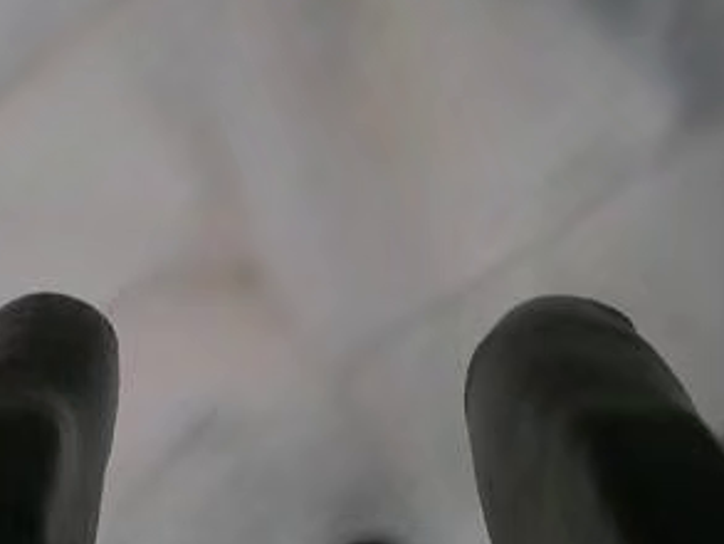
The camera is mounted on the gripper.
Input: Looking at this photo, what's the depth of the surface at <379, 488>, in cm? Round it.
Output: Roughly 61 cm.
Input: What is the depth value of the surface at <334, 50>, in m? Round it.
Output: It's roughly 0.62 m from the lens.
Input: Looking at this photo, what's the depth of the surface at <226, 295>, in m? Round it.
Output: Maybe 0.61 m.
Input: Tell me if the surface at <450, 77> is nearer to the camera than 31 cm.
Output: no
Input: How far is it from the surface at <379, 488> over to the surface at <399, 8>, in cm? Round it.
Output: Straight line: 30 cm.
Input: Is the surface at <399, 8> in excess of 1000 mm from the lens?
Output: no
